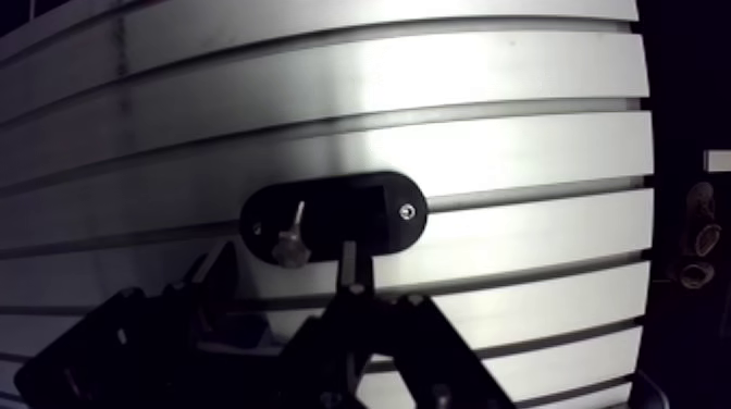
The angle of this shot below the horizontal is 80 degrees.
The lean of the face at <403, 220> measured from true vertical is 84 degrees.
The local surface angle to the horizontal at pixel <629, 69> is 0 degrees.
